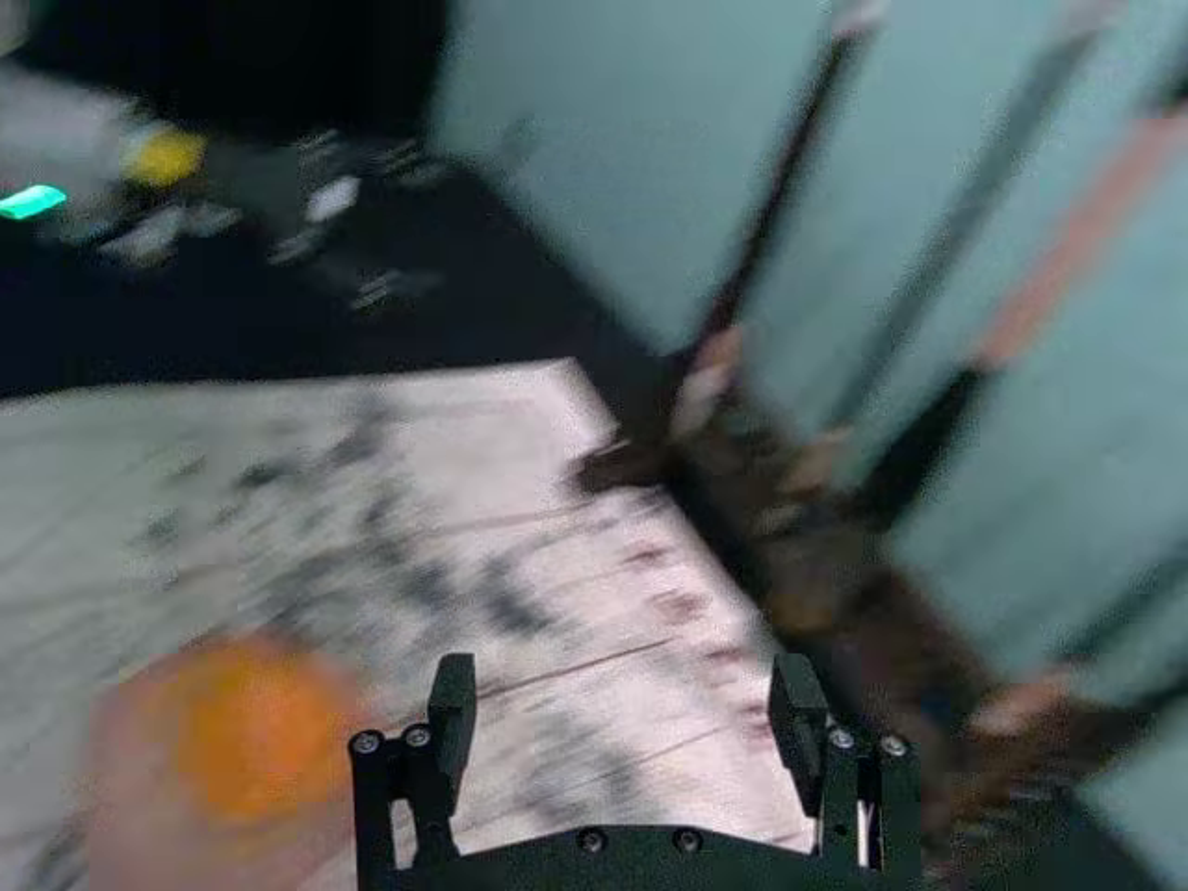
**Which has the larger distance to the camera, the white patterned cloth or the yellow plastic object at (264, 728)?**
white patterned cloth

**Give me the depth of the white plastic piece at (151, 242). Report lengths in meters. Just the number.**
0.330

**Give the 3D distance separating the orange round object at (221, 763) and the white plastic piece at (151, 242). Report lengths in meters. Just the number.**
0.229

